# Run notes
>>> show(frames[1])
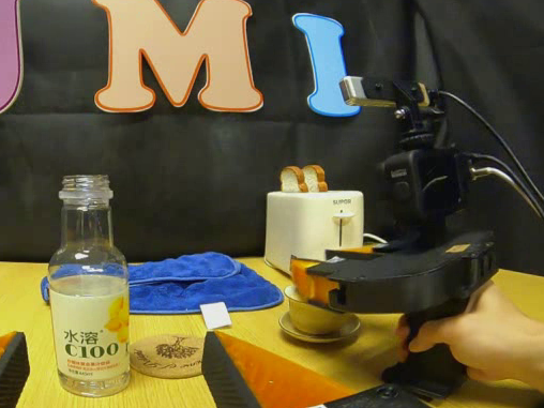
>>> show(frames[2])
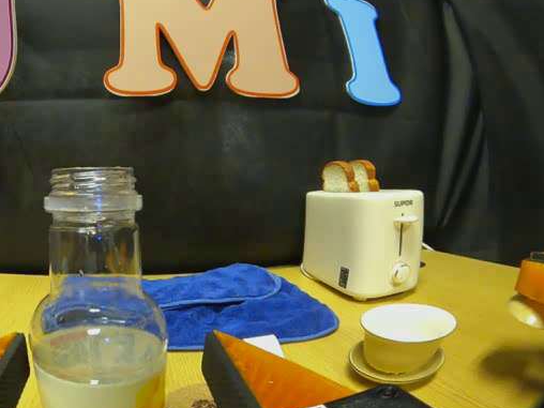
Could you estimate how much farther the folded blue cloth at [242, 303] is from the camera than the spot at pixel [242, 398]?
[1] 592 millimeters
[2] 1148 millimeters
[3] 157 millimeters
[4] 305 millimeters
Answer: 4
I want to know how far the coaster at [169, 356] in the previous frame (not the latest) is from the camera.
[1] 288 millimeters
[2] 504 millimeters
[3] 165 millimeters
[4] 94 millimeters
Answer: 1
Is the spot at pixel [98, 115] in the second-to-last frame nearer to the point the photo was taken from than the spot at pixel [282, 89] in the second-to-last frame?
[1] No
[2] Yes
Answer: 2
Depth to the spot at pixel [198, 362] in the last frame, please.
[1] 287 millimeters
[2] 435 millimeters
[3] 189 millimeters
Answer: 1
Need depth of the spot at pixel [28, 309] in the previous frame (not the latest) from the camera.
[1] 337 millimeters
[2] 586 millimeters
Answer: 1
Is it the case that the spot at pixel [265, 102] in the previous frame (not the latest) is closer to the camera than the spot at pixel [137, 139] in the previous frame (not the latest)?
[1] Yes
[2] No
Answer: 2
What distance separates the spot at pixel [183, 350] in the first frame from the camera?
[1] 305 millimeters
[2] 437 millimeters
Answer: 1
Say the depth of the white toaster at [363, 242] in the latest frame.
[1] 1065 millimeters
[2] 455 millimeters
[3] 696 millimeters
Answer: 2
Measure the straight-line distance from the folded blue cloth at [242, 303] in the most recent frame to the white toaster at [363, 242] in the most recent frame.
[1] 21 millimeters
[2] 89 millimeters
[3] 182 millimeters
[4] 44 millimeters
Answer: 3
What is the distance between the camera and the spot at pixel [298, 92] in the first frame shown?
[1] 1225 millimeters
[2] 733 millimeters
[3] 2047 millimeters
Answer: 2
